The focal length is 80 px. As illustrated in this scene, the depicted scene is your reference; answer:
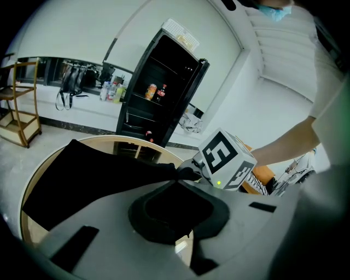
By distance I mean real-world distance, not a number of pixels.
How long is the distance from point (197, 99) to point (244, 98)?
1400 millimetres

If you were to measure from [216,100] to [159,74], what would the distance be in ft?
4.323

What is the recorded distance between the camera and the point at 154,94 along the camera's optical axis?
0.622m

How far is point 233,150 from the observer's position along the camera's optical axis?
0.096 metres

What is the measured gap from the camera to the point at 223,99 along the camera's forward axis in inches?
53.03

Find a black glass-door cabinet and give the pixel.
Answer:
(159,98)

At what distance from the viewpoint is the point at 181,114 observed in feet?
1.993

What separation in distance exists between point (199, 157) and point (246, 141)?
7.812 ft

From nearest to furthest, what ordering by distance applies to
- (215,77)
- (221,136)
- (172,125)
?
(221,136), (172,125), (215,77)

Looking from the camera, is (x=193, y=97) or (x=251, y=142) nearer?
(x=193, y=97)

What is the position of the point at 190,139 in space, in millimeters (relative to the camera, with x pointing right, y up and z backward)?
(262, 0, -1554)

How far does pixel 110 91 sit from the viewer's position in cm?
67.3

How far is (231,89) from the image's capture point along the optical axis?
4.147ft

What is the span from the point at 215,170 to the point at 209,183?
0.142 feet

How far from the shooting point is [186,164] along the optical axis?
0.208 m

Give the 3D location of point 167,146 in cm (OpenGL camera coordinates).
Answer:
(-14.7, -12.2, -140.4)

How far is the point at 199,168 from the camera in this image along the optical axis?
169 millimetres

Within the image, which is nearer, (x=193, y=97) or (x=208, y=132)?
(x=193, y=97)
